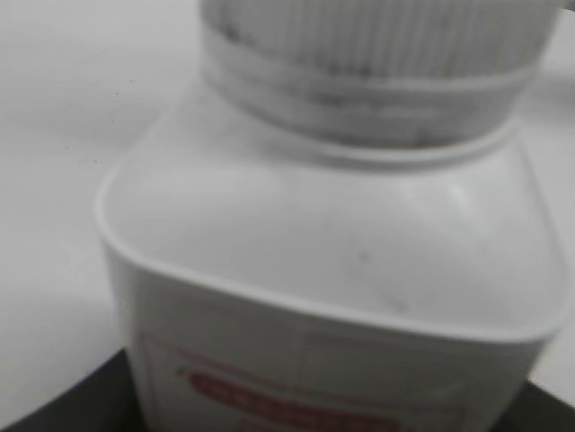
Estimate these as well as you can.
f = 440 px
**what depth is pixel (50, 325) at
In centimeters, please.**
About 12.8 cm from the camera.

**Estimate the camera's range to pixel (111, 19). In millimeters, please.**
Pixel (111, 19) sits about 328 mm away.

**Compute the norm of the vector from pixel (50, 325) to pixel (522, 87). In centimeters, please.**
Estimated: 28.8 cm.

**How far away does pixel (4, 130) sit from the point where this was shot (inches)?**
The camera is 8.0 in from pixel (4, 130).

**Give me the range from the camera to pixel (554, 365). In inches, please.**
Pixel (554, 365) sits about 5.0 in away.

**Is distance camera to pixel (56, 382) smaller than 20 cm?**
yes

